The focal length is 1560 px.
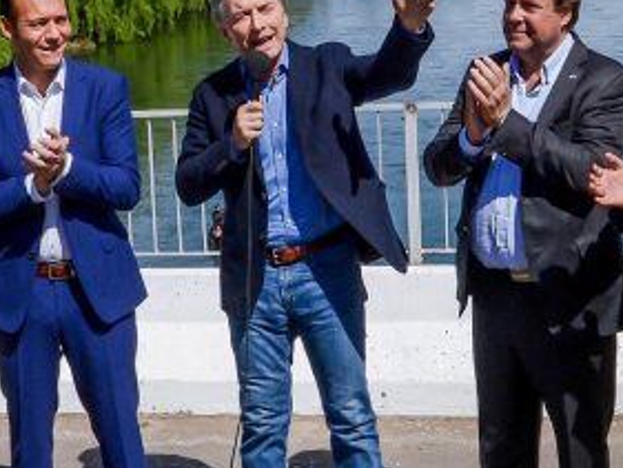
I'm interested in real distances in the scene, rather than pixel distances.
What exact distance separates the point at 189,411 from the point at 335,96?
2331 mm

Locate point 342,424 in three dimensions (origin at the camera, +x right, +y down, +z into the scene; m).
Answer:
(0.09, 0.58, 4.79)

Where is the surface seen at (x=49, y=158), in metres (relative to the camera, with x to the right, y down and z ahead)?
(-0.73, -0.21, 4.35)

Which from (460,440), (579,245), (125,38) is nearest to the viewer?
(579,245)

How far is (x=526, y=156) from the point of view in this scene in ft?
14.0

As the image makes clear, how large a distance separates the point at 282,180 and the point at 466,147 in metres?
0.65

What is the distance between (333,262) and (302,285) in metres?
0.12

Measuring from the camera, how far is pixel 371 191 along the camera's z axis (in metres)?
4.76

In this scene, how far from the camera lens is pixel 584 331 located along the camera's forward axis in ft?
14.6

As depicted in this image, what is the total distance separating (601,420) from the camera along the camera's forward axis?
14.9 ft

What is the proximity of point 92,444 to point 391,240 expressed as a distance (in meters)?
2.07

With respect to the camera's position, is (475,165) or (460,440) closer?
(475,165)

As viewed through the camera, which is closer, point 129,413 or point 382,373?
point 129,413

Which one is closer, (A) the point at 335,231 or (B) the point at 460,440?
(A) the point at 335,231

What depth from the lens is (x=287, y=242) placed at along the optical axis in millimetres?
4729

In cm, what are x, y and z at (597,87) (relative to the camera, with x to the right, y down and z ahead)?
(81, -41, 439)

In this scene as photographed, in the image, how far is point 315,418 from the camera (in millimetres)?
6608

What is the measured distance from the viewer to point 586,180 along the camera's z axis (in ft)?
13.9

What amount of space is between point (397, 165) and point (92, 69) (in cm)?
1739

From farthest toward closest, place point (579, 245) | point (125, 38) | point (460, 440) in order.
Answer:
point (125, 38) → point (460, 440) → point (579, 245)

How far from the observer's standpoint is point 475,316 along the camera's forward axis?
4.65 m

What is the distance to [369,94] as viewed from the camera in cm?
478

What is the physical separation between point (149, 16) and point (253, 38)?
56152 mm
